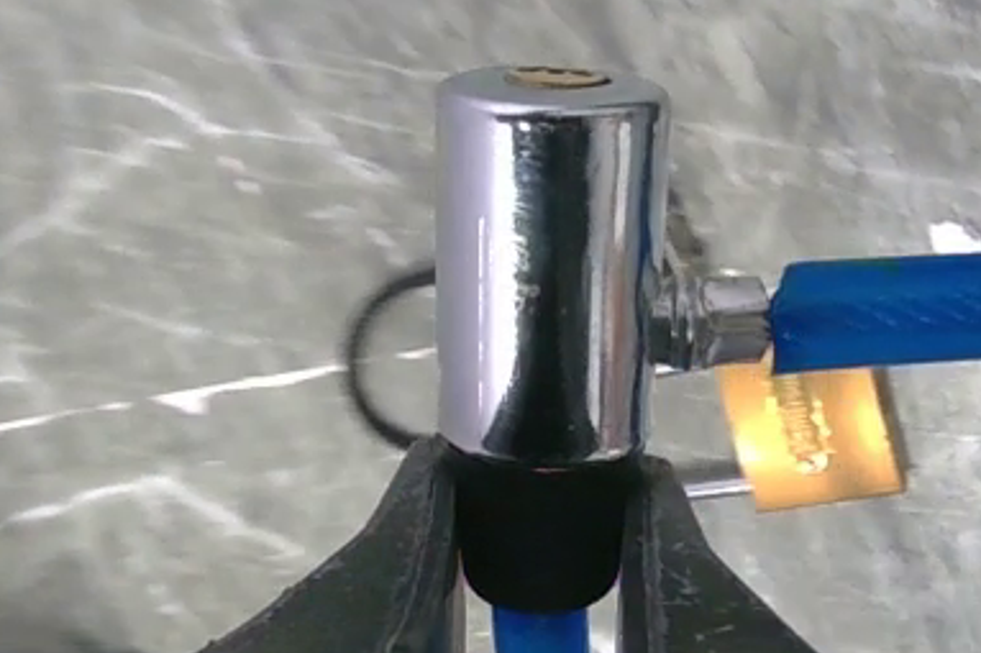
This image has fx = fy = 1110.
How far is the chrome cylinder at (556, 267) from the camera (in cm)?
11.7
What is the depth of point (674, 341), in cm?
12.2
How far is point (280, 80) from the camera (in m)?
0.38
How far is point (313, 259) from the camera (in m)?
0.39
